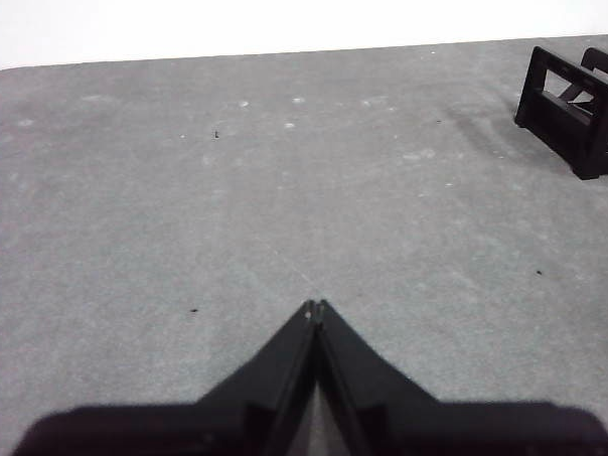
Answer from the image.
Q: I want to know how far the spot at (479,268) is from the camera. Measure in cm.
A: 30cm.
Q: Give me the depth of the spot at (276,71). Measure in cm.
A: 63cm.
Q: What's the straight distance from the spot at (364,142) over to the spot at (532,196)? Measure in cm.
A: 16cm.
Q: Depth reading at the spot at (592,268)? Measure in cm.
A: 29cm.
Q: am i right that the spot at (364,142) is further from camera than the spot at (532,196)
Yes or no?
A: Yes.
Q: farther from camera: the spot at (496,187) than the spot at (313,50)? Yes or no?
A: No.
